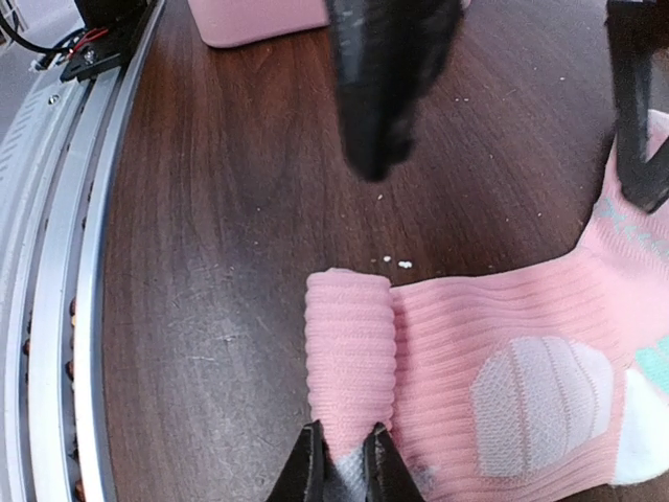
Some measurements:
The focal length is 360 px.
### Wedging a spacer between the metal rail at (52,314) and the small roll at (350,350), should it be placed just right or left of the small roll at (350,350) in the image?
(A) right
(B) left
(B) left

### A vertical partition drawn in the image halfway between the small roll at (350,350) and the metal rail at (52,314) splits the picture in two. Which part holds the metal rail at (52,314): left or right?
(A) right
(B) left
(B) left

